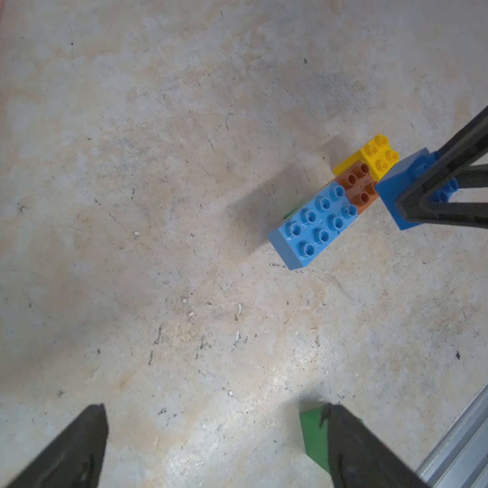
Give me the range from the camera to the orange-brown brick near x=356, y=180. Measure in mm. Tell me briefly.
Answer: Seen from the camera, the orange-brown brick near x=356, y=180 lies at a depth of 204 mm.
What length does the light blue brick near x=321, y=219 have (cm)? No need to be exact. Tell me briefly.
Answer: The real-world length of the light blue brick near x=321, y=219 comes to approximately 7 cm.
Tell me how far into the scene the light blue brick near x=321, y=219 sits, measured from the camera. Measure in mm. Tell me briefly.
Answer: The camera is separated from the light blue brick near x=321, y=219 by 195 mm.
